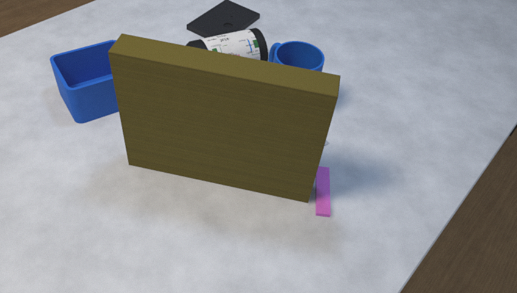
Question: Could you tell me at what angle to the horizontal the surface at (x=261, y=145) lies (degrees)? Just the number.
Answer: 90

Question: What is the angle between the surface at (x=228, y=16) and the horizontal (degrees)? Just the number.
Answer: 1

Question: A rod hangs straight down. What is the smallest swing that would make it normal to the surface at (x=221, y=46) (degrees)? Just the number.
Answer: 25

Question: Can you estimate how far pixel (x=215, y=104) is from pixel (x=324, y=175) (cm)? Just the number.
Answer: 20.6

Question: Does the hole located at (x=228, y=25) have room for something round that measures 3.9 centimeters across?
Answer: no

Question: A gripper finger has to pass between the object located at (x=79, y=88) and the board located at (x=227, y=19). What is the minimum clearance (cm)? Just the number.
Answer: 16.8

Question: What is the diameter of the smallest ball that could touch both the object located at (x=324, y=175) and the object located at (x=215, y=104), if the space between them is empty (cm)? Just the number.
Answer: 0.6

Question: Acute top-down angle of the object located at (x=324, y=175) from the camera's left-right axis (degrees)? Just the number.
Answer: 85

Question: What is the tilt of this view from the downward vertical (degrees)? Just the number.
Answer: 43

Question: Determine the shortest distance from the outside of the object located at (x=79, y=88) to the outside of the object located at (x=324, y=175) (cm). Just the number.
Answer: 28.8

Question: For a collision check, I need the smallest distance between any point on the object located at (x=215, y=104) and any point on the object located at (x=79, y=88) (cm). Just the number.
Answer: 8.0

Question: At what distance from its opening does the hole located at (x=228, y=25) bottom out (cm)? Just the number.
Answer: 0.3

